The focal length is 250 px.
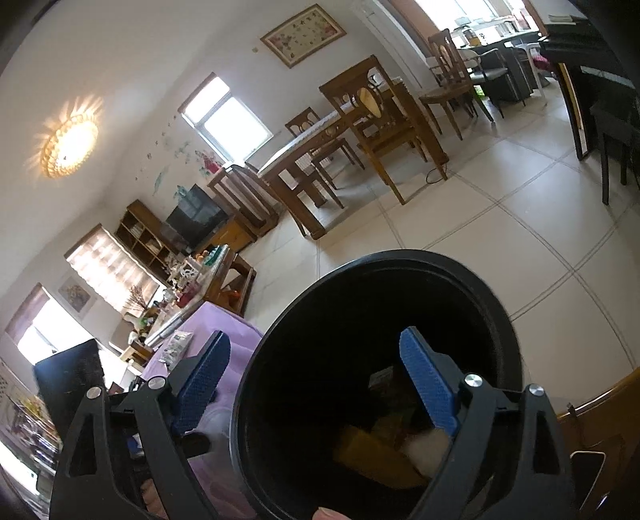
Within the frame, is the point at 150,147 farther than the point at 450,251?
Yes

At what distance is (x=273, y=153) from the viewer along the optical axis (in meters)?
3.19

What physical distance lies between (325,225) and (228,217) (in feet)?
6.21

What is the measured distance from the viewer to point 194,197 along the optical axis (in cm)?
334.1

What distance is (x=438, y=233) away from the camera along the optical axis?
1.23 meters

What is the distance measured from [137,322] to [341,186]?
3.68m

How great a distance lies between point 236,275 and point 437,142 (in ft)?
7.71

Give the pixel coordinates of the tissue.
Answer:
(430, 450)

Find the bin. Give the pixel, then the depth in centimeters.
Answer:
[479, 299], 13.4 centimeters

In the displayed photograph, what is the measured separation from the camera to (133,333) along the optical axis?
2806 mm

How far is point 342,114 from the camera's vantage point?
4.309 ft

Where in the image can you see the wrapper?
[372, 454]

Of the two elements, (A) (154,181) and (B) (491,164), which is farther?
(A) (154,181)

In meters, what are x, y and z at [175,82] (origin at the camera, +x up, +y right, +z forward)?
(2.744, -2.063, 2.427)

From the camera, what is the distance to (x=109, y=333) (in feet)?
9.31

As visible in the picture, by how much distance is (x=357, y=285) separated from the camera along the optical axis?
0.25 m

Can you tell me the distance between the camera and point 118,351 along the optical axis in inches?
112.15

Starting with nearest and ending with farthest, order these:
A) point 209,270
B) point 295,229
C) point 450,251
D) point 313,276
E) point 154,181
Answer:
point 450,251 < point 313,276 < point 209,270 < point 295,229 < point 154,181

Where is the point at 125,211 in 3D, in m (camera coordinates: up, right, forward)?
(1.075, -3.577, 3.564)

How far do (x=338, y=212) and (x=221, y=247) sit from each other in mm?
1233
